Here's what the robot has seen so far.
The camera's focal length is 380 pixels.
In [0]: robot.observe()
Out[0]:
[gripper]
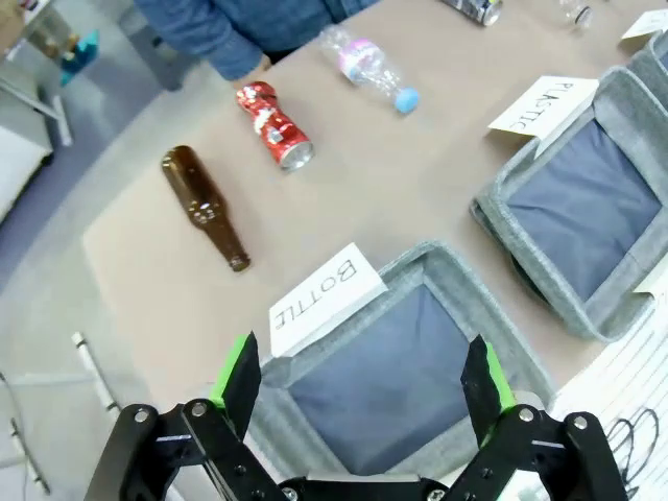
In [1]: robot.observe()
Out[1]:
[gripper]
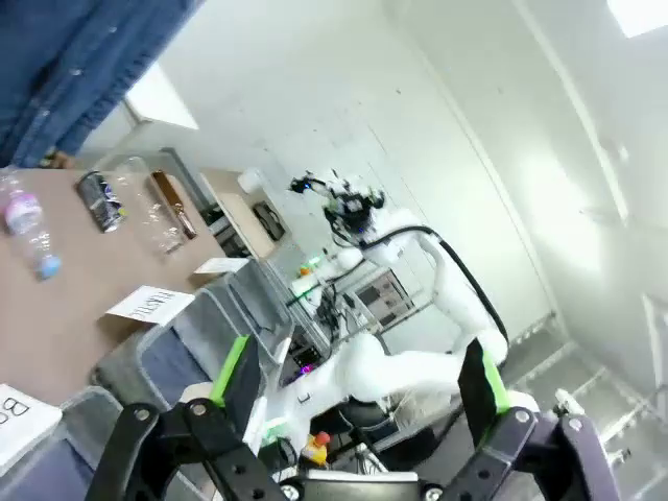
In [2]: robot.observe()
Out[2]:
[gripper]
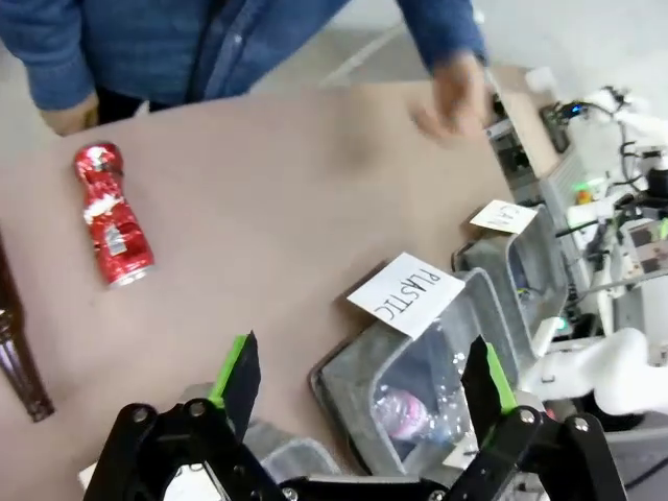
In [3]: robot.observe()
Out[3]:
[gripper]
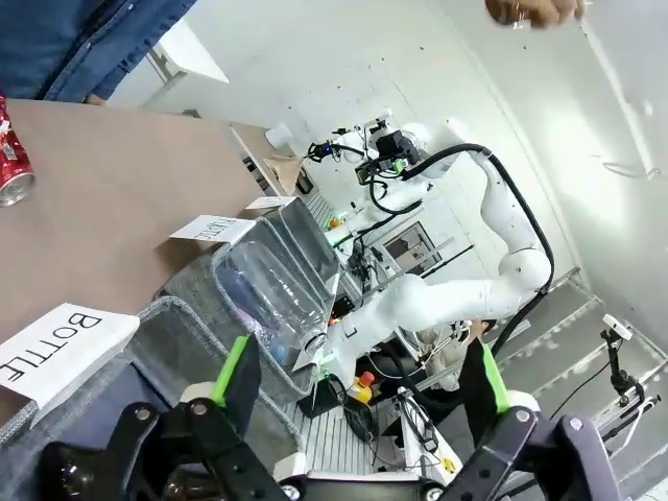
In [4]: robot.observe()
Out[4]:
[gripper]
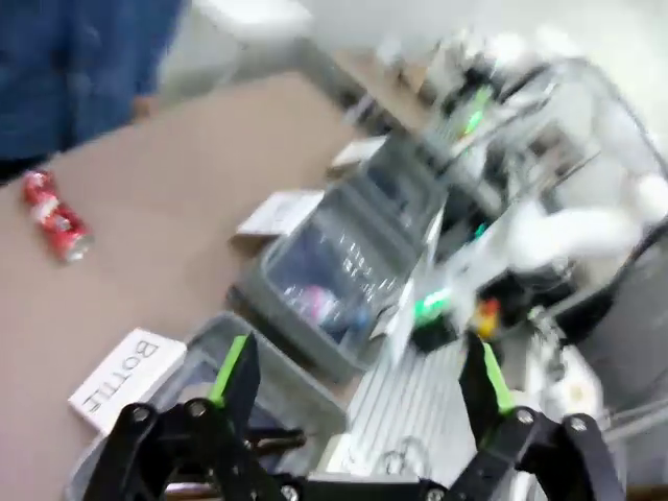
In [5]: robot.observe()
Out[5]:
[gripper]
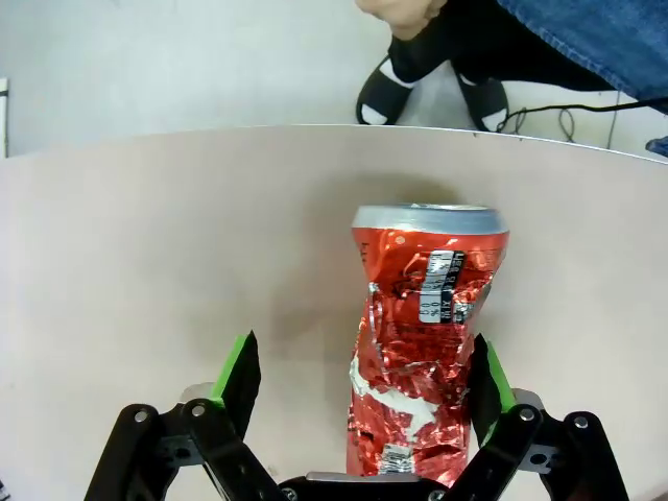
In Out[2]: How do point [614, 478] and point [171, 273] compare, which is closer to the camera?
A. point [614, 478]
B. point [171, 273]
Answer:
A
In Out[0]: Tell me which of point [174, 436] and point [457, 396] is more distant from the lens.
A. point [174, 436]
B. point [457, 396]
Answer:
B
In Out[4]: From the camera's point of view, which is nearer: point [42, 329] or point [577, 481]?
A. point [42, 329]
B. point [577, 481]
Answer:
B
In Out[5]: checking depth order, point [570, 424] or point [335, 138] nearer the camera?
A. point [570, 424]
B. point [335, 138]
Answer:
A
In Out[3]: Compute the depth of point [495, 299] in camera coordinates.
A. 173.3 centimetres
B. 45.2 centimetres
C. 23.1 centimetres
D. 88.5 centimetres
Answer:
D
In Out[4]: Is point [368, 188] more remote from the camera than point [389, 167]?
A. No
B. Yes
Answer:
A
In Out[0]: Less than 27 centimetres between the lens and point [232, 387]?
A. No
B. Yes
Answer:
B
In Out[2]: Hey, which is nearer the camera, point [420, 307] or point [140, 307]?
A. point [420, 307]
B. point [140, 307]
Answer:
B
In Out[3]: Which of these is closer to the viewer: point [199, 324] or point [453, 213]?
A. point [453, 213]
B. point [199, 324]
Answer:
B
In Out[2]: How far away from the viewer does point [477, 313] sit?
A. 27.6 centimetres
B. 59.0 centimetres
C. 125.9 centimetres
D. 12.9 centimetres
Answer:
B
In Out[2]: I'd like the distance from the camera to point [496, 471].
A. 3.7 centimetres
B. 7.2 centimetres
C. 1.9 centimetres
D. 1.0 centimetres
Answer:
B
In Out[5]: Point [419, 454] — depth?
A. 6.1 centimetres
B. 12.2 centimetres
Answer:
B
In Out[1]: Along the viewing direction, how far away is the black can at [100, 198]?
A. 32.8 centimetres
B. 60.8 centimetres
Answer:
B
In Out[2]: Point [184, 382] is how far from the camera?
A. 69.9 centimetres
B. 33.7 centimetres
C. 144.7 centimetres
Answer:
B
